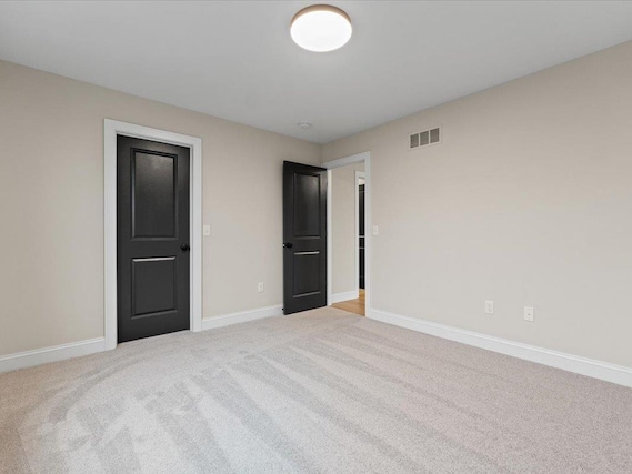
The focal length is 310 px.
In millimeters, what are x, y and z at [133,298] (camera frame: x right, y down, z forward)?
(-1837, 615, 3145)

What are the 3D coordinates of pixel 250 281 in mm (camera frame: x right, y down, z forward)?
(-832, 563, 3956)

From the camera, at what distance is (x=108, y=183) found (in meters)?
2.91

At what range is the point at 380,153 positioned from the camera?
3929 millimetres

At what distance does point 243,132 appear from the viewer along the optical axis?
154 inches

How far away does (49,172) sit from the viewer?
2635 mm

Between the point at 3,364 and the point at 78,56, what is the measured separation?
8.06 feet

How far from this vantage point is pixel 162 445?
1.57 meters

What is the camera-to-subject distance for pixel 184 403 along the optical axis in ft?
6.42

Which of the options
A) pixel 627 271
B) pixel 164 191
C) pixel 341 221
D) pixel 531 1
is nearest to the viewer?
pixel 531 1

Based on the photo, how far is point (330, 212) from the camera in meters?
4.80

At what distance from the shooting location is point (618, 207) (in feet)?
7.37

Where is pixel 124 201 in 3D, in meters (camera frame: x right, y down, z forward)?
(-1.89, -0.35, 3.08)

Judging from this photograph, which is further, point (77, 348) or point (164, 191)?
point (164, 191)

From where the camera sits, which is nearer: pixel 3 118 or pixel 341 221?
pixel 3 118

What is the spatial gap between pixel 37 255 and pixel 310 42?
108 inches

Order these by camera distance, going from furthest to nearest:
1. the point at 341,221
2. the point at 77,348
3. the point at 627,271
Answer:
the point at 341,221 > the point at 77,348 > the point at 627,271

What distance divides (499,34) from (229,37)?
187 cm

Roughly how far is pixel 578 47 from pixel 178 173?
3.70m

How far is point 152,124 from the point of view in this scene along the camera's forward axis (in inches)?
126

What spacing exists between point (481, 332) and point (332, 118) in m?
2.80

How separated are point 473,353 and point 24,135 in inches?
167

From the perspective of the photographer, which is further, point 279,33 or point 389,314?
point 389,314
